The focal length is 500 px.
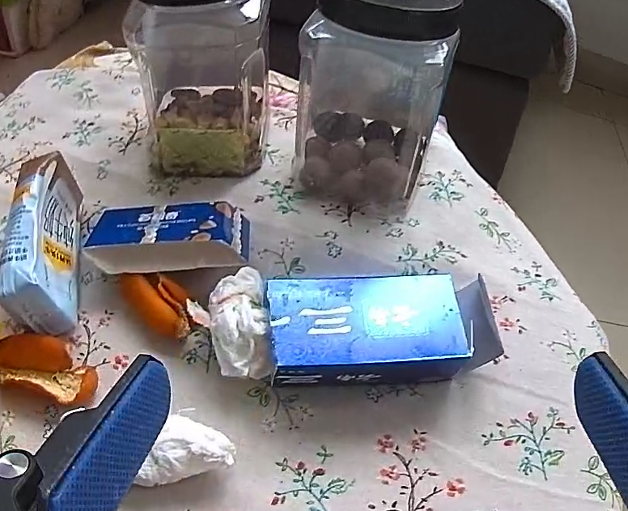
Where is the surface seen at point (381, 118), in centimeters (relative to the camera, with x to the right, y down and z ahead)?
(4.2, -8.8, 31.0)

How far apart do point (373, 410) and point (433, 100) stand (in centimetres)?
19.6

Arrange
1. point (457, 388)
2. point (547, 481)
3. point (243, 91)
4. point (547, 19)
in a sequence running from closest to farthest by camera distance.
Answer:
1. point (547, 481)
2. point (457, 388)
3. point (243, 91)
4. point (547, 19)

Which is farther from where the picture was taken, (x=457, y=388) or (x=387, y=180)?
(x=387, y=180)

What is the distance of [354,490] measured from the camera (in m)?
0.238

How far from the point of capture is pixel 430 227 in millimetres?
355

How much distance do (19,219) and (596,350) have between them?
1.254ft

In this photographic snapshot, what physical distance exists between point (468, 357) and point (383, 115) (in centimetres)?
15.9

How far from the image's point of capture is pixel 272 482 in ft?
0.786

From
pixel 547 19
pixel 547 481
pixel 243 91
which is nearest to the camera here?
pixel 547 481

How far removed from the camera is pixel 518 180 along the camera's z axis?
2.651ft

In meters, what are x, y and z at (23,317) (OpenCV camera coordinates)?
(-0.171, 0.038, 0.256)

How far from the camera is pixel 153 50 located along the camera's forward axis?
0.300 meters

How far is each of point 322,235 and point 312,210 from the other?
0.026 m

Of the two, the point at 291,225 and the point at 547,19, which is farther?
the point at 547,19

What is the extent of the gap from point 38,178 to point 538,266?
36.4 cm

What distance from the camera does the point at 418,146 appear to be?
0.333 metres

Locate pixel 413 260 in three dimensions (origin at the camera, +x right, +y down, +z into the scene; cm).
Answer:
(6.7, 0.3, 33.5)

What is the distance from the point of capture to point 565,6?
465mm

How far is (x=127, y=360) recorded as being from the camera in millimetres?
279

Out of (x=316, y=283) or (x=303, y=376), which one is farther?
(x=316, y=283)

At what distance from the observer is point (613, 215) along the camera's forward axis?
76.6cm

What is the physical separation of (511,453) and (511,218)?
0.682ft
